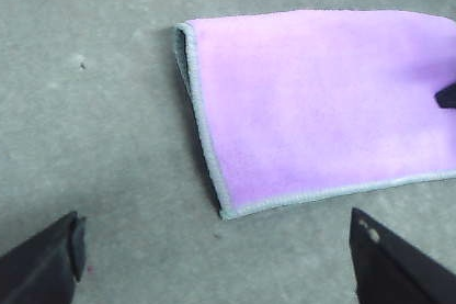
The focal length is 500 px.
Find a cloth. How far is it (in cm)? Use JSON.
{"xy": [315, 104], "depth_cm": 32.2}
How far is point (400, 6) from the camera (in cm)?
42.6
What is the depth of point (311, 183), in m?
0.30
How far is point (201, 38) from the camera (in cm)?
30.4
